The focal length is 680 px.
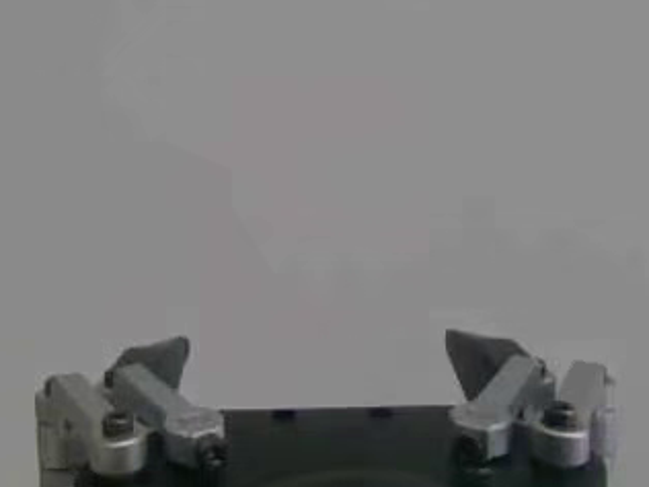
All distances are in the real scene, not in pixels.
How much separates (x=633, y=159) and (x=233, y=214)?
0.669 feet

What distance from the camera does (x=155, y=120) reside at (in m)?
0.340

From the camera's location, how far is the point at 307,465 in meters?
0.147

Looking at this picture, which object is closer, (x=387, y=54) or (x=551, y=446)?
(x=551, y=446)

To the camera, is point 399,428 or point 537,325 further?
point 537,325

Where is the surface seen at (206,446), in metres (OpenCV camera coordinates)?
(-0.025, 0.043, 0.146)

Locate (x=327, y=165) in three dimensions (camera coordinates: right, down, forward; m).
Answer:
(0.001, -0.040, 0.348)

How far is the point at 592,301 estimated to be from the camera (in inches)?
13.35

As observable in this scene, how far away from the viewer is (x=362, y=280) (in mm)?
355

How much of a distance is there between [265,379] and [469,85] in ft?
0.607

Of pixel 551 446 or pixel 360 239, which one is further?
pixel 360 239

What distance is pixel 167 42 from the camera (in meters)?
0.335

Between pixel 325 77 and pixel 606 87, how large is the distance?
144 millimetres

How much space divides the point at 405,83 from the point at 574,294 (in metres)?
0.135

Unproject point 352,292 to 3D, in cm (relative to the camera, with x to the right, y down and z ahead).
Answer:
(1.4, 2.5, 35.6)

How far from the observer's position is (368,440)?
0.515 ft

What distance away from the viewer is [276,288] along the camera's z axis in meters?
0.353

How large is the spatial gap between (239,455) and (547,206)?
0.246 metres

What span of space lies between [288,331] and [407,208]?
89 mm

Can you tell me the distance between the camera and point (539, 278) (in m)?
0.347

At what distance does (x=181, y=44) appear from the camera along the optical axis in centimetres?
33.6
